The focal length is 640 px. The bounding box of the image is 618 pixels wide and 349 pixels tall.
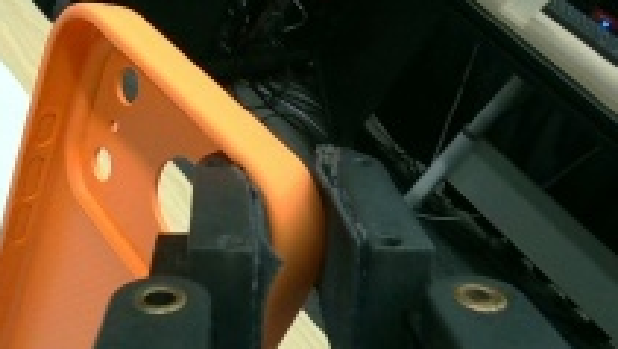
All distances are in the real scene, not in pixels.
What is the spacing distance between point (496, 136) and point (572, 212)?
271mm

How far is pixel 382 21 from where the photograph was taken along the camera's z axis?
5.829 ft

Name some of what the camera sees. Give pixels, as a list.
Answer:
- orange phone case (95,221)

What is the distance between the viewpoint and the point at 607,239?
1706 millimetres

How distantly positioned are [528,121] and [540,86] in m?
0.79

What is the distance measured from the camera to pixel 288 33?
2.06 m

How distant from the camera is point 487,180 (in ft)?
5.29

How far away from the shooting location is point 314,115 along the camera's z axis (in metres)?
2.04

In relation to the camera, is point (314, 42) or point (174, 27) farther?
point (314, 42)

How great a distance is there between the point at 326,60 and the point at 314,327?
5.253 feet

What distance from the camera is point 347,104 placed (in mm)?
1822

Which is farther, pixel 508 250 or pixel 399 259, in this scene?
pixel 508 250

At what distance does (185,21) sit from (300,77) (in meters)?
0.59

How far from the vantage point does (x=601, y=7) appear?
145.9 cm

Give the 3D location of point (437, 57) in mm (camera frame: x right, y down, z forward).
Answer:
(336, -313, 1746)

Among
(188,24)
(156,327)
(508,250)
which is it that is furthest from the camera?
(508,250)

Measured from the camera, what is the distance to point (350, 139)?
1767mm

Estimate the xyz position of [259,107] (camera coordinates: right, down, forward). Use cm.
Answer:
(-15.6, -20.5, 192.5)
